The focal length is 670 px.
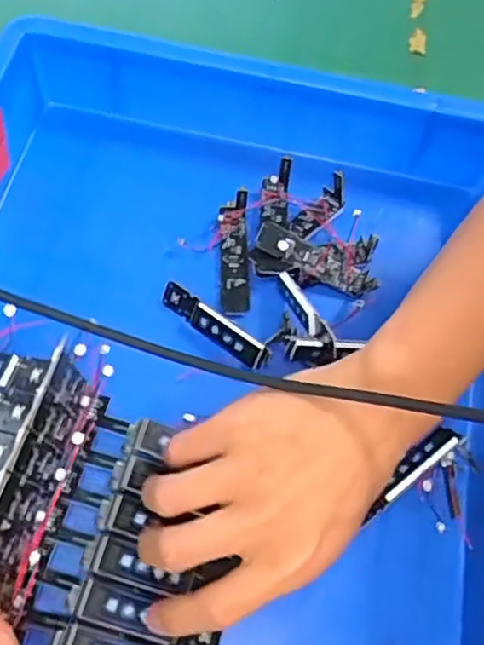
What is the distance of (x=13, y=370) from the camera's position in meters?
0.357

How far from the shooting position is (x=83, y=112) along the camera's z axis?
0.485 m

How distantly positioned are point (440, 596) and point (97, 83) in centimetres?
38.9

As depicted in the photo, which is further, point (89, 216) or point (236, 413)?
point (89, 216)

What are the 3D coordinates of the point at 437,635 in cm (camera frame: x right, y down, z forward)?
(10.3, 16.2, 37.2)

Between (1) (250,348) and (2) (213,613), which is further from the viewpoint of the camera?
(1) (250,348)

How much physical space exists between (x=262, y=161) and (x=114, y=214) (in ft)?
0.377

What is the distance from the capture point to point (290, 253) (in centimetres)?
43.2

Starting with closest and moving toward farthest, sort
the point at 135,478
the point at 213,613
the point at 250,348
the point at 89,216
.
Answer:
the point at 213,613 < the point at 135,478 < the point at 250,348 < the point at 89,216

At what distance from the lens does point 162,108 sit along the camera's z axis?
0.473 meters

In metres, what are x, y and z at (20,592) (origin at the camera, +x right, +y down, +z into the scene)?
(-0.111, 0.133, 0.348)

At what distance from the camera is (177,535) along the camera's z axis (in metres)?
0.308

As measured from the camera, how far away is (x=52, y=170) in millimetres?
458

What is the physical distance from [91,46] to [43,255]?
0.145m

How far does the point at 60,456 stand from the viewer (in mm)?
364

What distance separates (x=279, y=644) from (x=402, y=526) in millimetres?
90

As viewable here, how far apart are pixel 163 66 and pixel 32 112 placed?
0.113 m

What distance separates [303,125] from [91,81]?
15.5 cm

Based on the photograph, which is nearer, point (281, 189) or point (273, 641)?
point (273, 641)

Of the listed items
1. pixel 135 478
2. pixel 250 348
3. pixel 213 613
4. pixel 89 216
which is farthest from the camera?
pixel 89 216

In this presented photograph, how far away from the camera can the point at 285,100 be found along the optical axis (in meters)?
0.443

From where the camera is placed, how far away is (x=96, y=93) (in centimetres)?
47.1

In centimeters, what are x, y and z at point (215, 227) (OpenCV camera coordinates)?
(-1.8, -6.6, 45.3)
